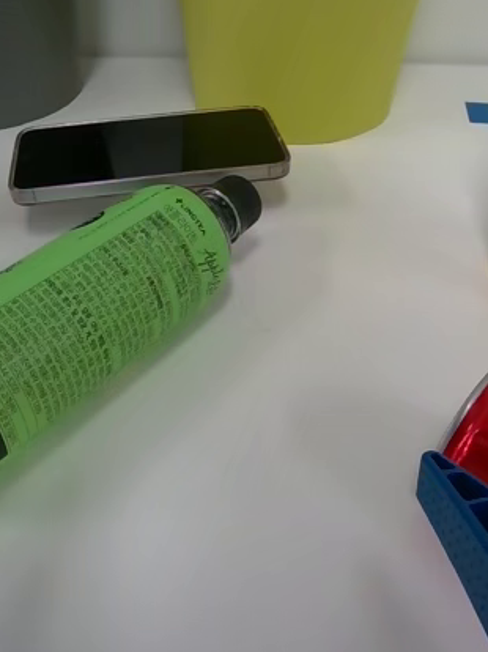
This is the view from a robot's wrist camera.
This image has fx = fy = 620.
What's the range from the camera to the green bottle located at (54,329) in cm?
22.5 cm.

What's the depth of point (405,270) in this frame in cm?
34.0 cm.

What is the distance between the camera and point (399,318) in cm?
31.1 cm.

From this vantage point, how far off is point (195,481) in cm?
24.2 cm.

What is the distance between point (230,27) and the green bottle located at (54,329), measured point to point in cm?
27.0 cm.

